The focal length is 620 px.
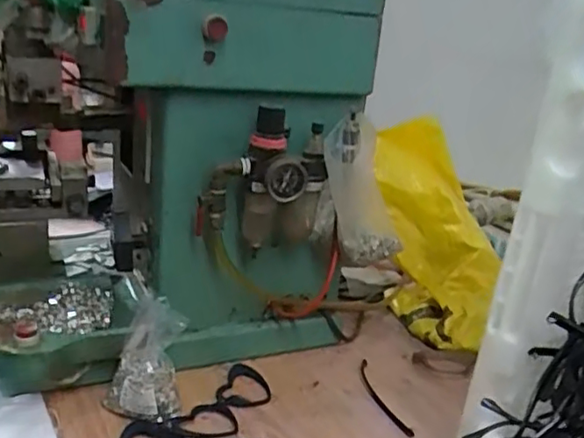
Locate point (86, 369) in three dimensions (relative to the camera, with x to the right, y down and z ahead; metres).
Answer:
(-0.206, 0.151, 0.618)

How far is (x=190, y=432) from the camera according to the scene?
1.880 ft

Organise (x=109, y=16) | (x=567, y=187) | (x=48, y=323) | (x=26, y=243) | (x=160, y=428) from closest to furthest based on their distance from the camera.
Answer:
(x=567, y=187) < (x=109, y=16) < (x=160, y=428) < (x=48, y=323) < (x=26, y=243)

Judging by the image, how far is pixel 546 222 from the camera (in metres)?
0.44

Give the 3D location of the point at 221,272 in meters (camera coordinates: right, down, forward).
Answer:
(-0.076, 0.058, 0.667)

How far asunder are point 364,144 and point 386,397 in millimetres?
275

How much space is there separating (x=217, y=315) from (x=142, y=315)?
0.362 ft

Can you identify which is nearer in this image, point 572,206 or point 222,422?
point 572,206

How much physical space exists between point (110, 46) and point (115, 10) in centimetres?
5.3

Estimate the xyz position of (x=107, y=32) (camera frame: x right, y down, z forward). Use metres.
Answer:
(-0.158, -0.160, 0.529)

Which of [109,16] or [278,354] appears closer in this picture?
[109,16]

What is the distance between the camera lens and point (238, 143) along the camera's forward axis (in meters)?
0.66

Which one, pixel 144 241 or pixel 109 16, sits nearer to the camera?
pixel 109 16

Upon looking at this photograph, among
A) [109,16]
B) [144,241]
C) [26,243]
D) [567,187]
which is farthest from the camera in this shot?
[26,243]

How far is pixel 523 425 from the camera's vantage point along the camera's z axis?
1.482 ft

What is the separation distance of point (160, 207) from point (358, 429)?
310mm

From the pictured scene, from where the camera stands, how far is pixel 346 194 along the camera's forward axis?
24.94 inches

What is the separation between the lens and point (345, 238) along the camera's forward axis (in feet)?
2.16

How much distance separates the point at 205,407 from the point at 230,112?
299mm

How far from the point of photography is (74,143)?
0.93m

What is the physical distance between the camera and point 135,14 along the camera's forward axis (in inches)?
19.44

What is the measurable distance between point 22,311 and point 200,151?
0.26 m

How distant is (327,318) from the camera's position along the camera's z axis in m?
0.74
